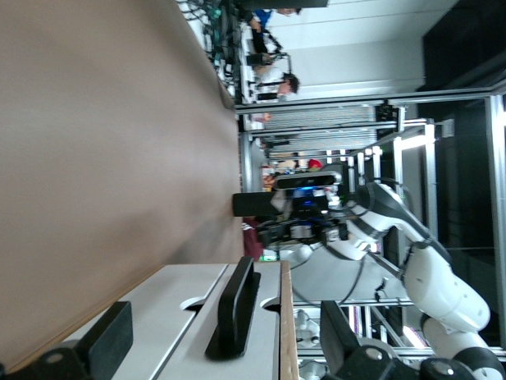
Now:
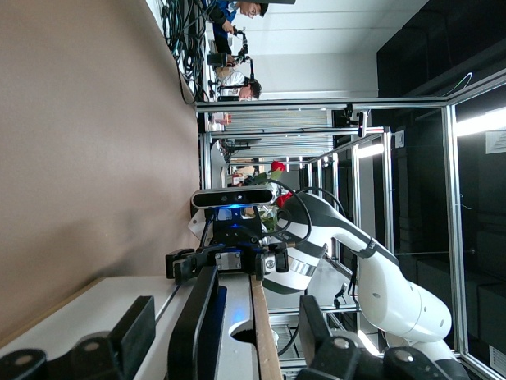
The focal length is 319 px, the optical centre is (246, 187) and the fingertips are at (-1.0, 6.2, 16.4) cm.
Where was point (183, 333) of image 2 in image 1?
[227, 300]
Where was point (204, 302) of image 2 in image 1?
[242, 279]
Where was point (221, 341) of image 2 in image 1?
[254, 309]
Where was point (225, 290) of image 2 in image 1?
[259, 276]
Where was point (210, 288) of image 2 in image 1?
[247, 270]
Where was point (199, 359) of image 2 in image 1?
[238, 319]
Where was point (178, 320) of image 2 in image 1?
[223, 292]
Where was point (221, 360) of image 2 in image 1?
[253, 322]
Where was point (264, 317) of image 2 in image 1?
[288, 296]
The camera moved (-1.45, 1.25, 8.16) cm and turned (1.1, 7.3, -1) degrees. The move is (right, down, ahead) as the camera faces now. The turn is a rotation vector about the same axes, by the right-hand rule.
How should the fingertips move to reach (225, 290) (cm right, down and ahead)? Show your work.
In image 1: (259, 276)
Lens distortion: small
Corrected for the turn = (259, 276) rotated by (-1.1, -7.3, 1) degrees = (217, 283)
Shift in x = 217 - 225 = -8 px, too small to triangulate
Depth by eye: about 29.8 cm
Right of the camera: about -2.1 cm
Down from the camera: about 9.7 cm
From the fingertips = (right, down, depth) - fingertips = (-2.1, 9.7, 29.8) - (-1.0, 6.2, 16.4) = (-1.1, 3.5, 13.4) cm
If I closed now, would that point be between the fingertips? no
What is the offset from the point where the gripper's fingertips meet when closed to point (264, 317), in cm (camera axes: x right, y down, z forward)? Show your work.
In image 1: (288, 296)
Lens distortion: small
Corrected for the turn = (288, 296) rotated by (-1.1, -7.3, 1) degrees = (245, 302)
Shift in x = 245 - 264 = -19 px
Pixels from centre = 245 - 246 = -1 px
Depth = (focal length * move right - pixels from centre * move ahead) / shift = (319 * (-1.45) - (-1) * 8.16) / (-19) = (-462.55 - (-8.16)) / (-19) = -454.39 / (-19) = 23.9 cm
Right of the camera = (x - centre x) * depth / focal length = (264 - 246) * 23.9 / 319 = 1.3 cm
Down from the camera = (y - centre y) * depth / focal length = (317 - 187) * 23.9 / 319 = 9.7 cm
From the fingertips = (right, down, depth) - fingertips = (1.3, 9.7, 23.9) - (-1.0, 6.2, 16.4) = (2.3, 3.5, 7.5) cm
If I closed now, would that point be between the fingertips? no
